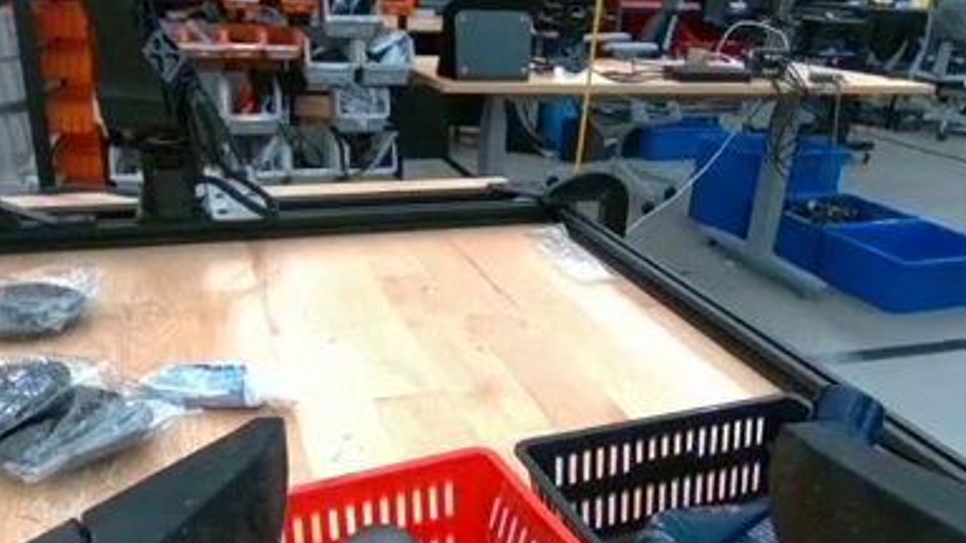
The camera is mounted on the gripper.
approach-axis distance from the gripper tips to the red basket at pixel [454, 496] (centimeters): 18.3
